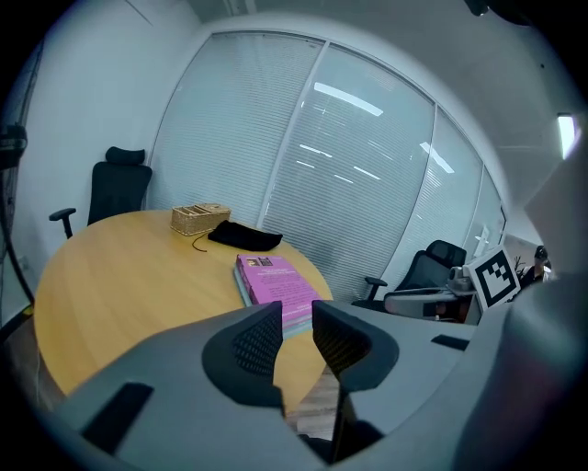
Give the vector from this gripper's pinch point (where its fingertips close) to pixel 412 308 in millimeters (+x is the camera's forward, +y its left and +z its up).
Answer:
(21, -139, -39)

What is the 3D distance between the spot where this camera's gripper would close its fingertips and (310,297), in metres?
0.232

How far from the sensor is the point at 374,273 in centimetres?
104.2

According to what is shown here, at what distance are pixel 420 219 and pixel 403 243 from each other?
0.251 meters

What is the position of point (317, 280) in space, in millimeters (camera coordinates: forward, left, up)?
(528, -89, -177)

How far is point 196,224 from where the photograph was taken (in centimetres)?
50.4

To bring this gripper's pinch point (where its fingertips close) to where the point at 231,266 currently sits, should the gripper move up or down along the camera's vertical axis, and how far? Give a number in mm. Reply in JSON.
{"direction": "down", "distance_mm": 49}

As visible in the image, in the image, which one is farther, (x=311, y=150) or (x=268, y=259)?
(x=311, y=150)

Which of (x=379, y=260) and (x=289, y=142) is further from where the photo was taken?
(x=379, y=260)

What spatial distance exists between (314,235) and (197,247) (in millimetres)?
699

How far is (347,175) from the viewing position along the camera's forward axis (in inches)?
32.79

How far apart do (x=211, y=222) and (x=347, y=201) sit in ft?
2.671

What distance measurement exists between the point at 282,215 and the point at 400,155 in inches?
38.09

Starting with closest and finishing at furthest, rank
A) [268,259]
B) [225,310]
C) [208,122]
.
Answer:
[225,310] → [268,259] → [208,122]

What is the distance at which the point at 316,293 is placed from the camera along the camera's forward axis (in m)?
0.339

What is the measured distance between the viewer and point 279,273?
372 millimetres

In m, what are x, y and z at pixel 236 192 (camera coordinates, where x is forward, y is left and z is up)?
(0.848, 0.381, 0.278)

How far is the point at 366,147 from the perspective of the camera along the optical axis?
78.0cm

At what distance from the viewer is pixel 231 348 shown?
0.151ft

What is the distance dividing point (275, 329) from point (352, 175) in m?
0.960

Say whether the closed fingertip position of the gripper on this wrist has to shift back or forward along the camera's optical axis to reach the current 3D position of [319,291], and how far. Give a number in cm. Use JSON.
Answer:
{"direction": "forward", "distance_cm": 34.9}

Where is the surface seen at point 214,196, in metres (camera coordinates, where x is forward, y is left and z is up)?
(0.847, 0.544, 0.263)

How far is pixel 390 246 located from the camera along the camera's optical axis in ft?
3.213

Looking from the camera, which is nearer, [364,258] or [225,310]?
[225,310]

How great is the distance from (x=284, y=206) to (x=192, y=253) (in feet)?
1.992

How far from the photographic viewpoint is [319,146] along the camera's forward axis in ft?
2.565

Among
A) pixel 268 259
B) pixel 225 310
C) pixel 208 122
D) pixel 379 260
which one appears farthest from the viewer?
pixel 379 260
